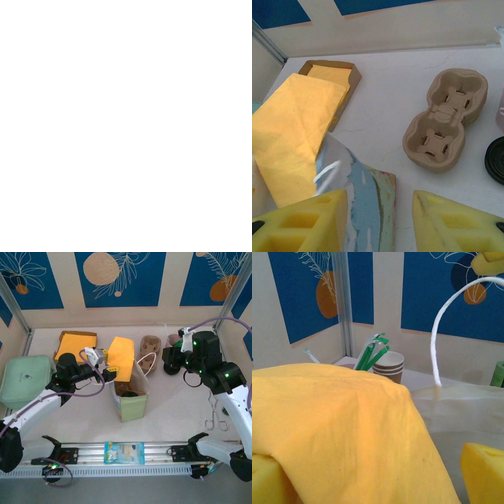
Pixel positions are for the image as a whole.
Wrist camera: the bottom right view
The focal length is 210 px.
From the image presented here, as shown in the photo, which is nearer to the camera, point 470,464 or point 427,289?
point 470,464

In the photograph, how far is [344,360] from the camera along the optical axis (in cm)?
81.9

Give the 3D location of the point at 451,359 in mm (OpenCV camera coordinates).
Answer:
(257, -66, 725)

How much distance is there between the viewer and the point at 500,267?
0.663 ft

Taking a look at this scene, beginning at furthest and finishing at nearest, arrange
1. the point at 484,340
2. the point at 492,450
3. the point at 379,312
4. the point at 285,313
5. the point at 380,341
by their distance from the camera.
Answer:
the point at 379,312 → the point at 484,340 → the point at 285,313 → the point at 380,341 → the point at 492,450

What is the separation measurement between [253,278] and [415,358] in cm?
55.9

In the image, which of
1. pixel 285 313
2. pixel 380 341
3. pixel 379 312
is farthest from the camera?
pixel 379 312

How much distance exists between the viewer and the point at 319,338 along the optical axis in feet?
2.45

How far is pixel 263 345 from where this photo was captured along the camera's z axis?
555 mm

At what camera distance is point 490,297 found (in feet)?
1.94

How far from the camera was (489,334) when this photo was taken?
63.5 cm

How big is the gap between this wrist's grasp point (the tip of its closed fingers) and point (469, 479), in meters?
0.04

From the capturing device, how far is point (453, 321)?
0.67 meters

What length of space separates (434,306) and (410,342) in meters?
0.16

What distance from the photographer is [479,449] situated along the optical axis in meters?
0.08

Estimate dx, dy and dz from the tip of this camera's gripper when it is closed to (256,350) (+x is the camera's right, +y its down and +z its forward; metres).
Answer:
(-0.323, -0.108, 0.448)

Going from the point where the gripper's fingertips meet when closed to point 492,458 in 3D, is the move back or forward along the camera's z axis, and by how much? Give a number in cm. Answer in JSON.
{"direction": "back", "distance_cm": 1.9}

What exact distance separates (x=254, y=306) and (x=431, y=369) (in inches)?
23.34

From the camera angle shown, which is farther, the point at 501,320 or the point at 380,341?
the point at 501,320

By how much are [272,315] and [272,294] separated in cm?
5.5

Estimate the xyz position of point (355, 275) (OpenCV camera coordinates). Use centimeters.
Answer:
(-8.3, -37.2, 74.8)

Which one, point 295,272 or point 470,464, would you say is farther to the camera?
point 295,272

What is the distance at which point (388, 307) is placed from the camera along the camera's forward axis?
0.74 m

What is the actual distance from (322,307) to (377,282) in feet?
0.70

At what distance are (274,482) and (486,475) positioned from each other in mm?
74

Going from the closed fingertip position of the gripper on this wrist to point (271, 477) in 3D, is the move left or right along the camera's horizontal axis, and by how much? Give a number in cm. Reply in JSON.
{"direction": "left", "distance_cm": 3.8}

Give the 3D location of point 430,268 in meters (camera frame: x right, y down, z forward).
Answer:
(0.162, -0.336, 0.628)
